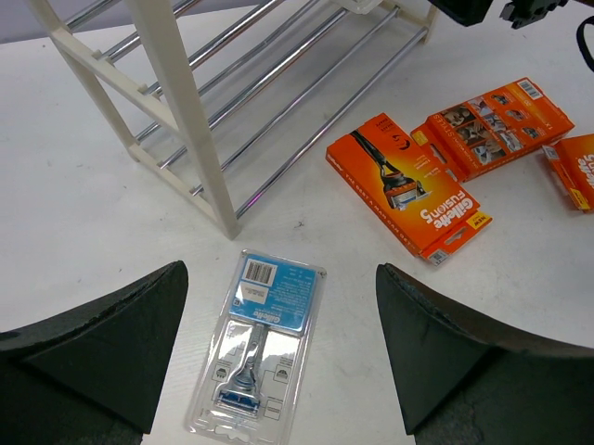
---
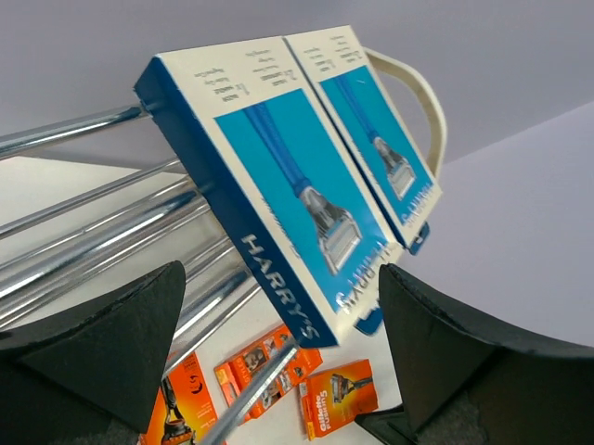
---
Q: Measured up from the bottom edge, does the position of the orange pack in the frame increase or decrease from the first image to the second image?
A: decrease
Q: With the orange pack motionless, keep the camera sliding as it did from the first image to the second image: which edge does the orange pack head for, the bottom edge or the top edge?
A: the bottom edge
